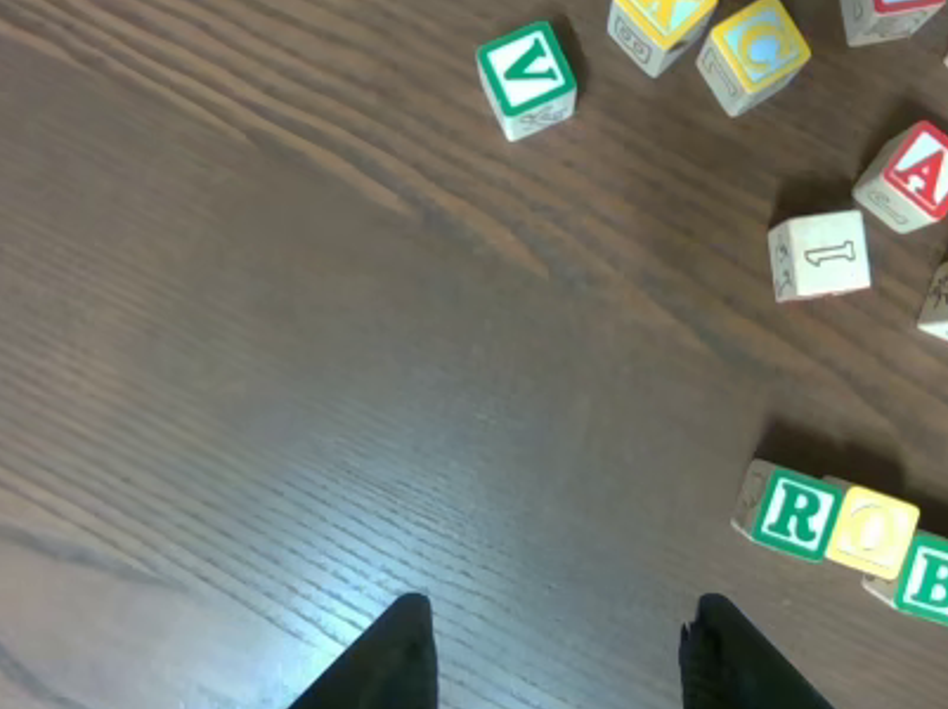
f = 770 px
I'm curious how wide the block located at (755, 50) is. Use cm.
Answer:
The block located at (755, 50): about 3.8cm.
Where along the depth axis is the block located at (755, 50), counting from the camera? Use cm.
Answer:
Around 29.3cm.
